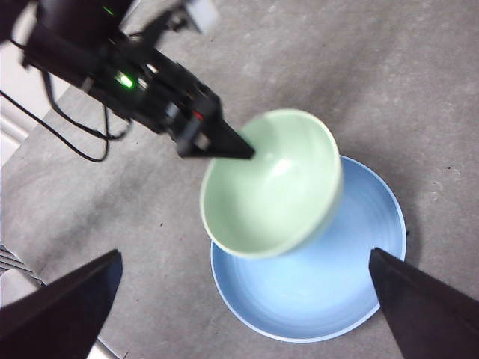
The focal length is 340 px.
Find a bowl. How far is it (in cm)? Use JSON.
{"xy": [273, 183], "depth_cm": 34.6}
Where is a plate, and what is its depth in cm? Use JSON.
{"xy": [329, 292], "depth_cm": 32.0}
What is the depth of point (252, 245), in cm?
31.6
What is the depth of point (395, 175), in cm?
35.4
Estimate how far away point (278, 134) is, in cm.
33.2
